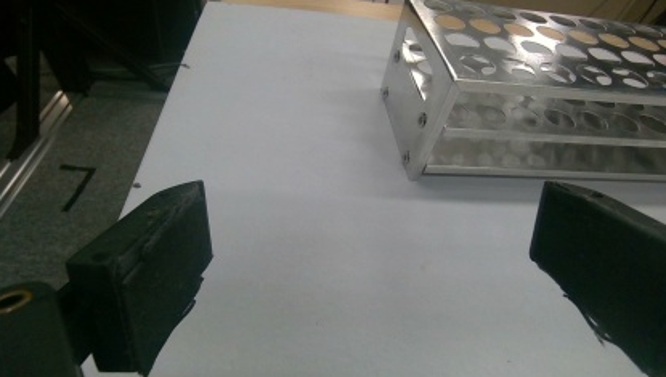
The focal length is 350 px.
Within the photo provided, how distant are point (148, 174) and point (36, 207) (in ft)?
3.280

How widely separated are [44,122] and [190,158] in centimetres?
125.0

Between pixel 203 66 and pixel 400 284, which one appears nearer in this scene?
pixel 400 284

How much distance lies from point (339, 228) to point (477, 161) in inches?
3.93

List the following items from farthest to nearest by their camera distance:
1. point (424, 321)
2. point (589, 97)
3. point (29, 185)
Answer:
point (29, 185) > point (589, 97) > point (424, 321)

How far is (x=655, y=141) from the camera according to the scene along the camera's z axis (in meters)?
0.216

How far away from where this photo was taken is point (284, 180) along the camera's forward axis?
0.208 m

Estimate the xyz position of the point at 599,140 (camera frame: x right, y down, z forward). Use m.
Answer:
(0.161, -0.029, 0.209)

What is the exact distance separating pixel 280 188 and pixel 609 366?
0.603 ft

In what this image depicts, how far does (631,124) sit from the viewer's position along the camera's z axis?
21.3 cm

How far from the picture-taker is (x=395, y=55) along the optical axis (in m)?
0.251

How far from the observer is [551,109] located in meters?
0.197

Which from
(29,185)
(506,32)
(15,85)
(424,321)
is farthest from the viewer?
(15,85)

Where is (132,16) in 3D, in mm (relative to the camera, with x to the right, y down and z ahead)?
(-655, -561, 1131)

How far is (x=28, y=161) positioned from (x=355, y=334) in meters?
1.244

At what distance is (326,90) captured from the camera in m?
0.276

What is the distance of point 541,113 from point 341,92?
14.2 centimetres

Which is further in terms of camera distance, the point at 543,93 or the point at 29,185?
the point at 29,185

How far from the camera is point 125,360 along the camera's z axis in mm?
61

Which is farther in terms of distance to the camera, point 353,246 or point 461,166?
point 461,166

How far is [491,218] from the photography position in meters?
0.210

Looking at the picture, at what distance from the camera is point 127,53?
118.4 centimetres

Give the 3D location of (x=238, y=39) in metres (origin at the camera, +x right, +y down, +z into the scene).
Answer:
(-0.085, -0.133, 0.311)
